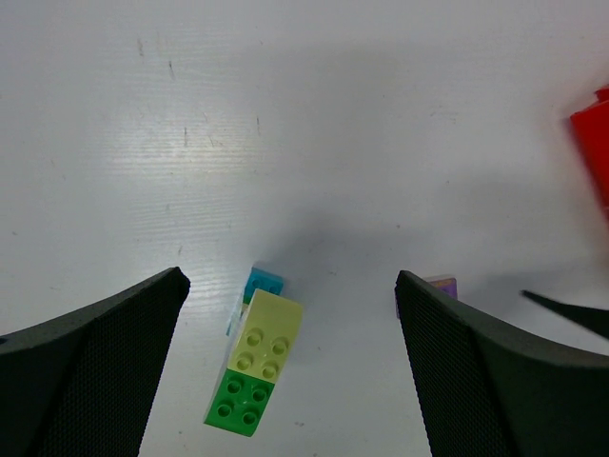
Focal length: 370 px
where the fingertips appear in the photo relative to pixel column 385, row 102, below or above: below
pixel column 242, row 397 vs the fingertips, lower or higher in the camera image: lower
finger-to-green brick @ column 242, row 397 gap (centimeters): 11.5
